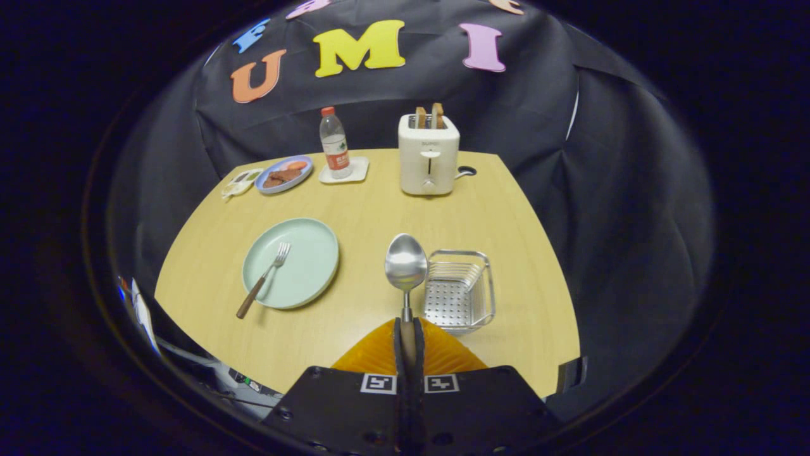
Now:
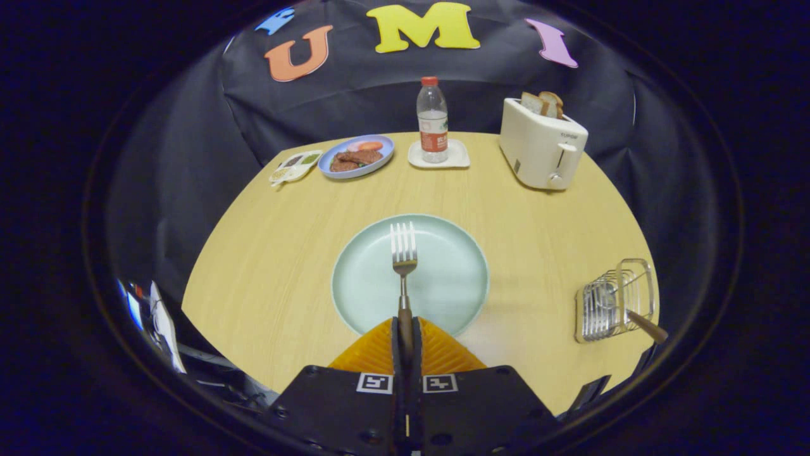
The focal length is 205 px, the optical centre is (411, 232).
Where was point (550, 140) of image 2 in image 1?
[416, 149]
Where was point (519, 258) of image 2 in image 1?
[375, 253]
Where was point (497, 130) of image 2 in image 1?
hidden
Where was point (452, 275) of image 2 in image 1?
[316, 263]
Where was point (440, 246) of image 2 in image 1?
[314, 242]
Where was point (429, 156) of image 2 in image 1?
[335, 173]
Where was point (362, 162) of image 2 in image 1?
[285, 180]
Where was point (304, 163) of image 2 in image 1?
[248, 179]
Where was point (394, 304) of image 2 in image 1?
[277, 282]
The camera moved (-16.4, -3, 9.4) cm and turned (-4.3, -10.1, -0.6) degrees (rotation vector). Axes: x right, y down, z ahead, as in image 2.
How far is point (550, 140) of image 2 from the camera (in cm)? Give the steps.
Match in image 1: (416, 149)
Lens distortion: too large to triangulate
Depth by eye ≈ 25.4 cm
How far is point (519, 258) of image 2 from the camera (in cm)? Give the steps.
Match in image 1: (375, 253)
Lens distortion: too large to triangulate
Depth by eye ≈ 27.6 cm
